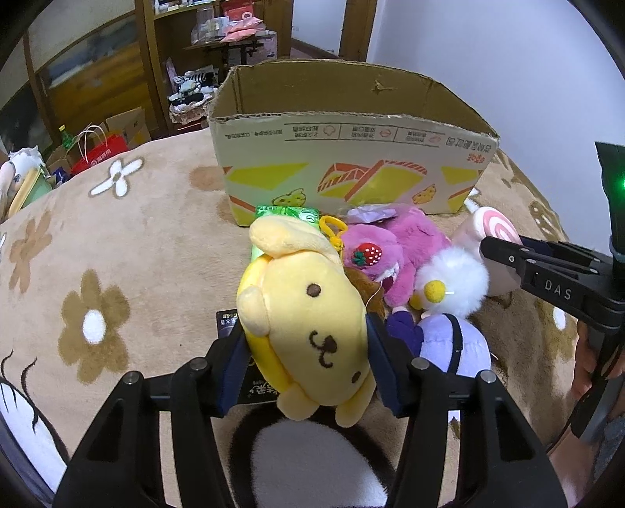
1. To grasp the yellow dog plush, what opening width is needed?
5.4 centimeters
